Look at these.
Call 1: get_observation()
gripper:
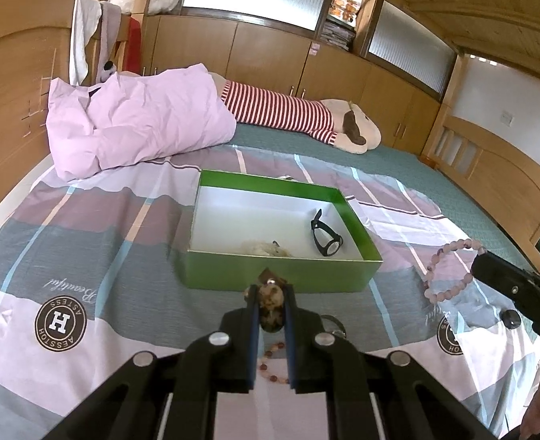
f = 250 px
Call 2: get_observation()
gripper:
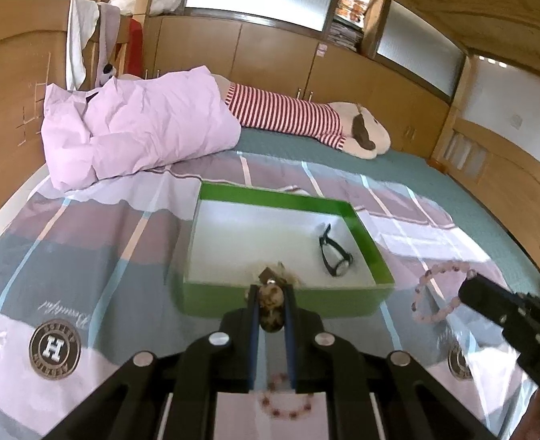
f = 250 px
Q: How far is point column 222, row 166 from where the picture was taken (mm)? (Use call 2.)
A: 617 mm
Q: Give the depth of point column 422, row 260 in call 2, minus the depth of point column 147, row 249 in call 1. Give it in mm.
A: 147 mm
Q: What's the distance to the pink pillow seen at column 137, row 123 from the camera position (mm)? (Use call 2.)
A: 476 mm
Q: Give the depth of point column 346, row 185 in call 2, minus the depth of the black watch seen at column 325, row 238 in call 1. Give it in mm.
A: 234 mm
